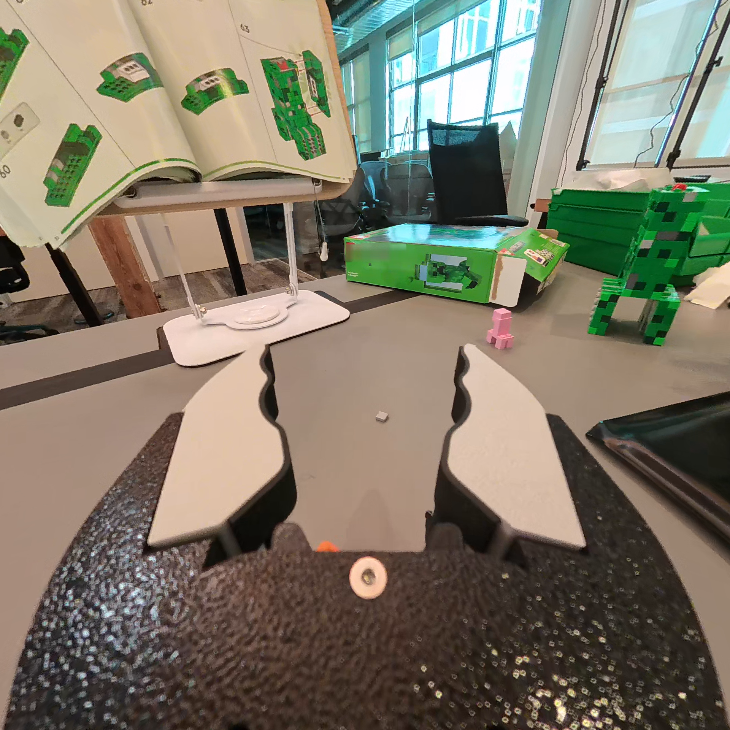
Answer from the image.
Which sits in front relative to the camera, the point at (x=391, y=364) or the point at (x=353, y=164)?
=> The point at (x=391, y=364)
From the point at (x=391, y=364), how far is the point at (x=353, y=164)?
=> 0.27m
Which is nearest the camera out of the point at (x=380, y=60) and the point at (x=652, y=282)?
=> The point at (x=652, y=282)
